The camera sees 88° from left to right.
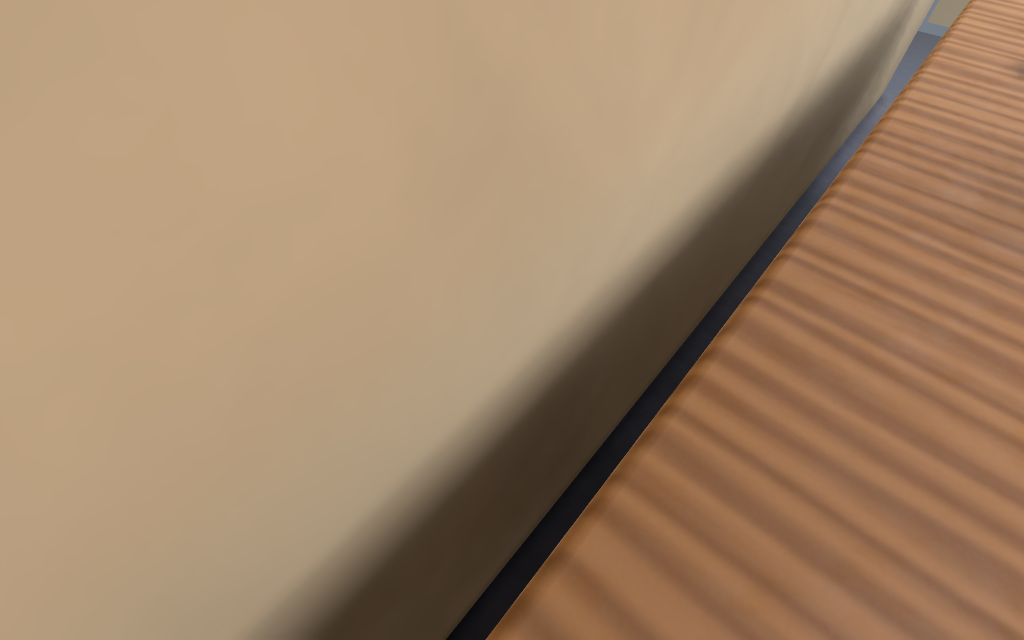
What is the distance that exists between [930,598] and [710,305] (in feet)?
4.10

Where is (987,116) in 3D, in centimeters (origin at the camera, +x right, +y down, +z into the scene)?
(66.9, -28.6, 74.5)

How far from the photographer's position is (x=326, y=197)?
0.869ft

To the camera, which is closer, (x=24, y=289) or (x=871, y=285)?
(x=24, y=289)

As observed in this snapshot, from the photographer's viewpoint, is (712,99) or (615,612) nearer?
(615,612)

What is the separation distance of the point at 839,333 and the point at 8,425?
22.20 inches

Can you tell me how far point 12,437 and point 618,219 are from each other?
529 mm

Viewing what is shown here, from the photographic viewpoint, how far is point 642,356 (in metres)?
1.12

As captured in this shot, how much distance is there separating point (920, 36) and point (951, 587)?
3679 millimetres

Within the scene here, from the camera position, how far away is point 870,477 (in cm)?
39.0

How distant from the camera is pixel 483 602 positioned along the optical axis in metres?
1.05

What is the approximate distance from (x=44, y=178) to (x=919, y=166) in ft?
2.74

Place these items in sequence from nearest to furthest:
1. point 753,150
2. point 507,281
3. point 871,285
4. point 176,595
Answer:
point 176,595, point 507,281, point 871,285, point 753,150

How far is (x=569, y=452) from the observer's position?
102.8cm

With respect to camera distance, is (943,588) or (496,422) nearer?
(943,588)

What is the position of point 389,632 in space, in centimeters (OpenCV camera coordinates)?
(-16.4, 41.7, 70.7)

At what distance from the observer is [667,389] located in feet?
4.53

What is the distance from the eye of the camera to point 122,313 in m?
0.21

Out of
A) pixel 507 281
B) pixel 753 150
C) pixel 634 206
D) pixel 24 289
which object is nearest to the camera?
pixel 24 289

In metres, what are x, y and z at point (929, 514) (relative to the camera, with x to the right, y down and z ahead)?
(0.294, 0.137, 0.373)

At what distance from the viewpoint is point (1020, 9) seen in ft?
3.35

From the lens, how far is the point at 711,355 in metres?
0.46

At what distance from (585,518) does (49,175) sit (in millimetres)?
340
